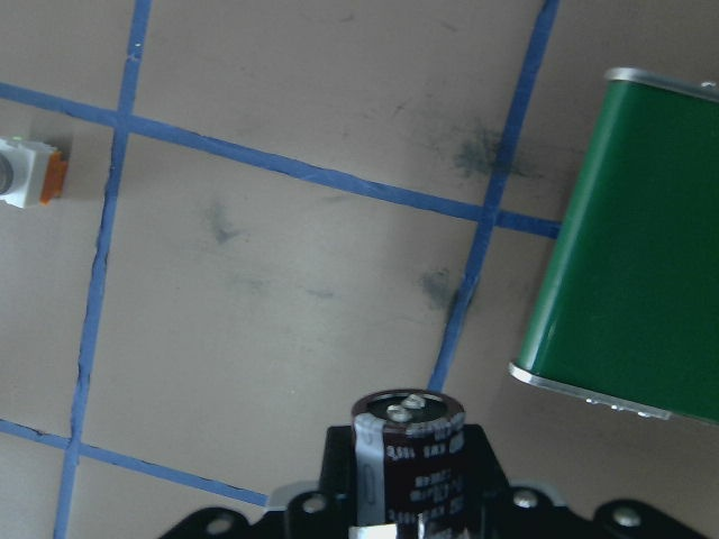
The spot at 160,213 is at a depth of 0.35 meters.
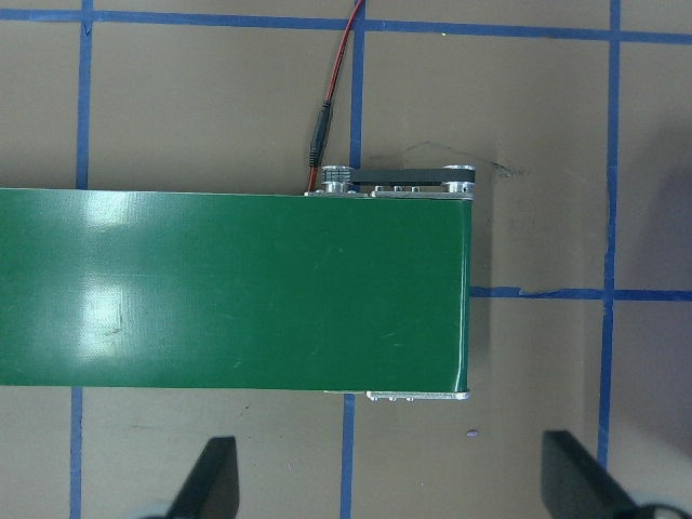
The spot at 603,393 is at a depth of 0.46 meters.
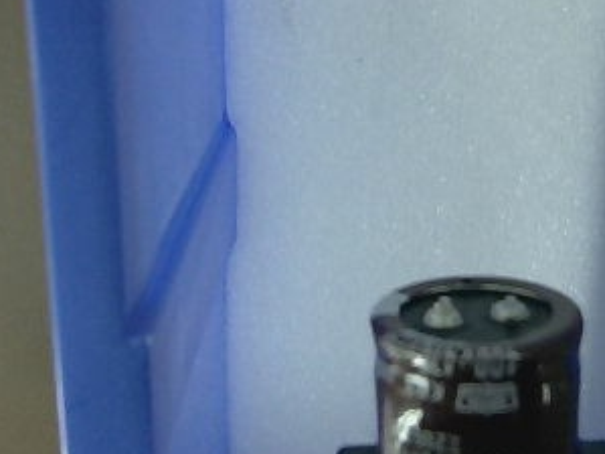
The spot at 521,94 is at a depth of 0.25 meters.
